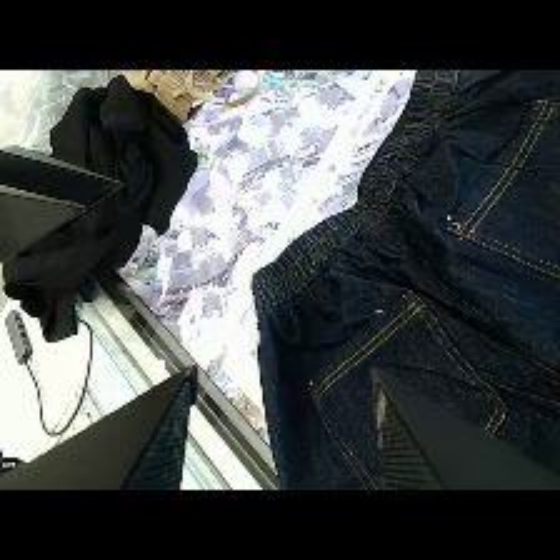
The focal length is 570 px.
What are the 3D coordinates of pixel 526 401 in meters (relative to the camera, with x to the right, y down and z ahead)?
(0.185, 0.059, 0.375)

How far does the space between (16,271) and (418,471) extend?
75.4cm

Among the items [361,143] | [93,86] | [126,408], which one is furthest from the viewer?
[93,86]

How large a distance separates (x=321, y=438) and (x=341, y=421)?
0.02 meters

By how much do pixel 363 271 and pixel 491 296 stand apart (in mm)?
114

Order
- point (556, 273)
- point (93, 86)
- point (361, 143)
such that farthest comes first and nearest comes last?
point (93, 86)
point (361, 143)
point (556, 273)

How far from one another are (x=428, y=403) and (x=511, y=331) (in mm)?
275

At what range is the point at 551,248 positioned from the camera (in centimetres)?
39.0

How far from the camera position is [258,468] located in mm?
523

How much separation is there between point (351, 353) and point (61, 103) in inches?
30.62

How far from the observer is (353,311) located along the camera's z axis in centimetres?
47.8

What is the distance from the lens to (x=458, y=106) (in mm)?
477

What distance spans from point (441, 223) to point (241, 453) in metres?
0.27

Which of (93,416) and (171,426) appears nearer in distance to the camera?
(171,426)

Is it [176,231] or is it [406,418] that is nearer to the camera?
[406,418]

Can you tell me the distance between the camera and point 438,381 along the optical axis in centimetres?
41.1

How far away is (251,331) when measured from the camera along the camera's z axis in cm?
57.7

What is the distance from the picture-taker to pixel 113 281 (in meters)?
0.77

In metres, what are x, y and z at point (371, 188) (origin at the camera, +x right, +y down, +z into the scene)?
(0.115, -0.111, 0.517)

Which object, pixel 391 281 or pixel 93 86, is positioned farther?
pixel 93 86

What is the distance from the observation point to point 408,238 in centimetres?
46.2

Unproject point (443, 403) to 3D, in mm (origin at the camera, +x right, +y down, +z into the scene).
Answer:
(142, 66, 405)

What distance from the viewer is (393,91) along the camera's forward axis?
0.54 meters
